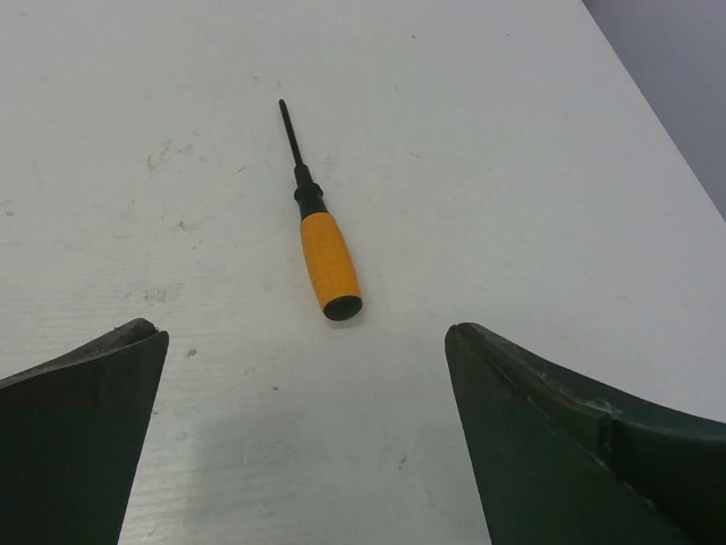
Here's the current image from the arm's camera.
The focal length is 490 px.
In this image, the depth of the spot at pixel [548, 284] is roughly 27 cm.
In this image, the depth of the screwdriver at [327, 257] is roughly 23 cm.
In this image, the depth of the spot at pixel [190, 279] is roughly 24 cm.
